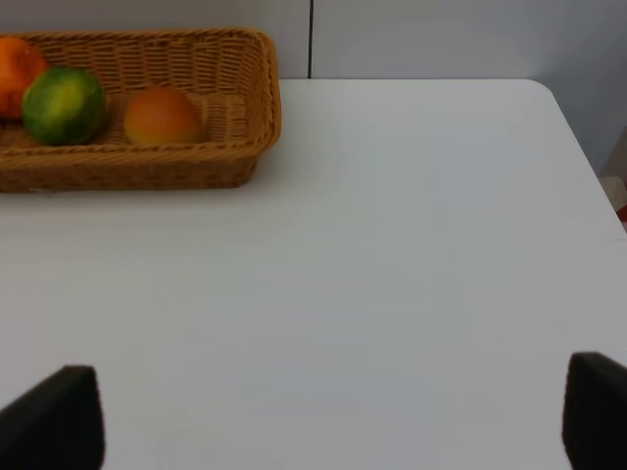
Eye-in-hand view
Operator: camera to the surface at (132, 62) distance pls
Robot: 60.1 centimeters
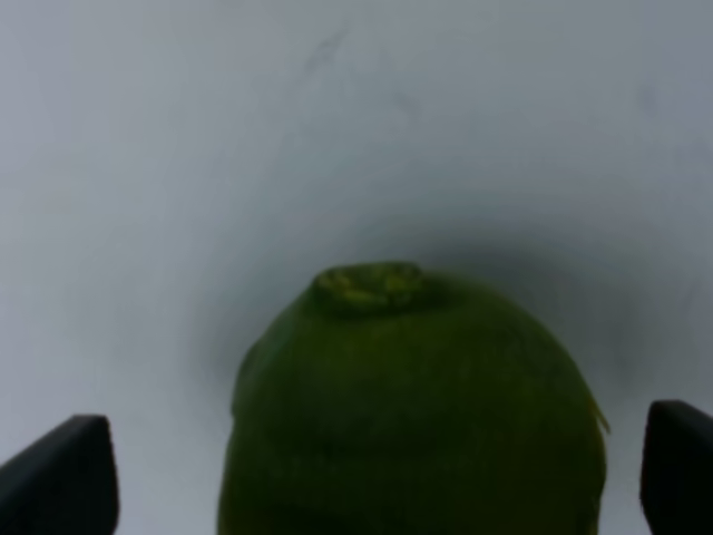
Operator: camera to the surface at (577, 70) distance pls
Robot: 13.1 centimeters
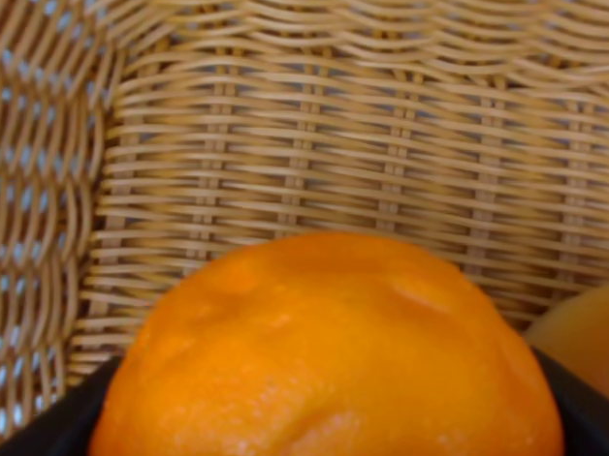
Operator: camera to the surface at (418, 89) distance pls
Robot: 17.0 centimeters
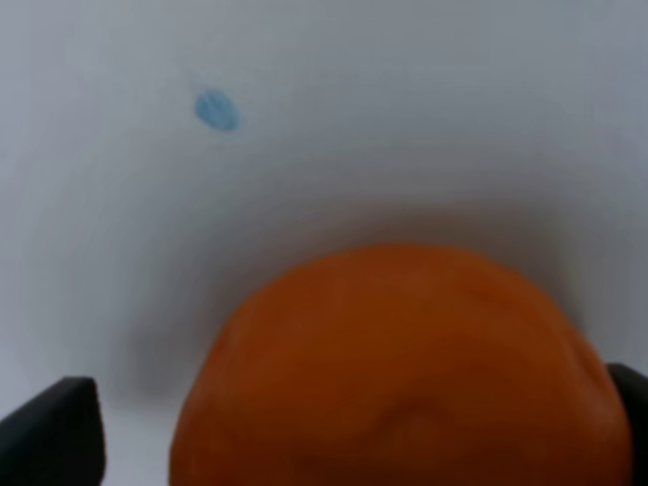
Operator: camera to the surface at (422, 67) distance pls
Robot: 10.4 centimeters
